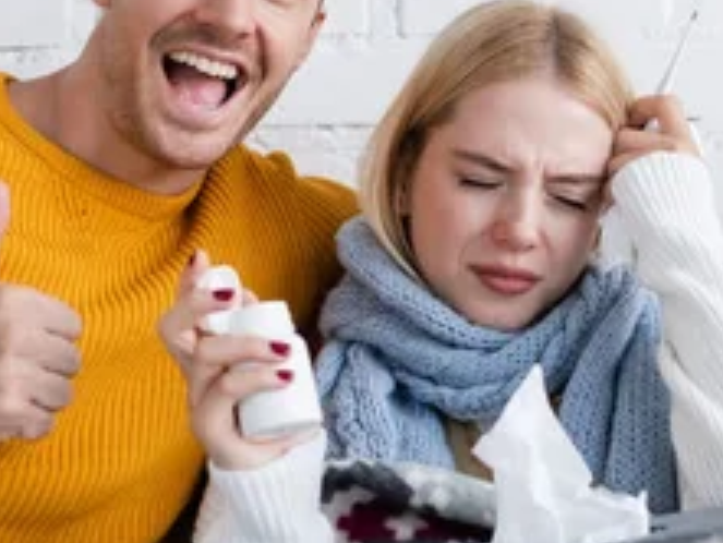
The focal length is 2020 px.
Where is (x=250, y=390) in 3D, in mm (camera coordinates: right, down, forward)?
(-71, 77, 1305)

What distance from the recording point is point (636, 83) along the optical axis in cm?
196

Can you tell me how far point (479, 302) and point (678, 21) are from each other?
479mm

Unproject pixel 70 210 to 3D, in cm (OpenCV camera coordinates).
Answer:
(-23, -5, 160)

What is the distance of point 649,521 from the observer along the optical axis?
4.17 ft

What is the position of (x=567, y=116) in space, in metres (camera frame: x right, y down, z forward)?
(0.17, -0.13, 1.63)

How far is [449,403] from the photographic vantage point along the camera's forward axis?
1.60 metres

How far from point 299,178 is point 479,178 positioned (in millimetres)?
230

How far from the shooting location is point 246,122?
1633mm

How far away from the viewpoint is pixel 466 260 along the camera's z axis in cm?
162

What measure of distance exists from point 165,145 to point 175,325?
0.94 ft

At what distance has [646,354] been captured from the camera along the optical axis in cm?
163

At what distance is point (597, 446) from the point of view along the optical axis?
5.28 feet

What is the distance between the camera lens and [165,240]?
5.43ft

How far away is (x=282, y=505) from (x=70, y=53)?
748mm

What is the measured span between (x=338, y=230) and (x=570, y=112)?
24cm

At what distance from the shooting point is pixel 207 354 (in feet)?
4.29

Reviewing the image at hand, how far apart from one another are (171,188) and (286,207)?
0.43 feet
